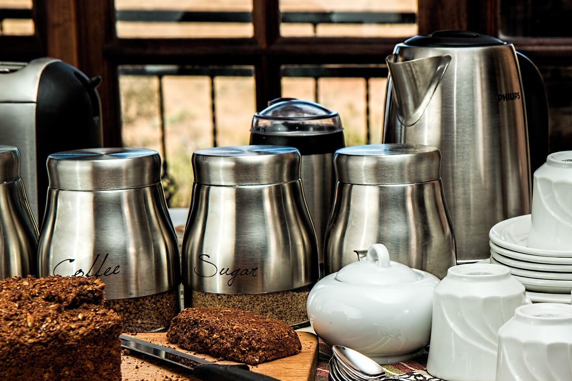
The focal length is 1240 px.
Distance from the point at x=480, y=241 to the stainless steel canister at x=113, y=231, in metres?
0.373 m
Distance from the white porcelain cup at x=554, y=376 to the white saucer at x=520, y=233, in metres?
0.329 m
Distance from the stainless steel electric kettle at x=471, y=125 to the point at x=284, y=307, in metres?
0.273 m
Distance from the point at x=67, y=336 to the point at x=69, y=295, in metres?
0.045 m
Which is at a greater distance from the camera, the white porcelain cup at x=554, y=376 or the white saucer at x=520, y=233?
the white saucer
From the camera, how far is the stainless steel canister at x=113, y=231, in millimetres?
1030 mm
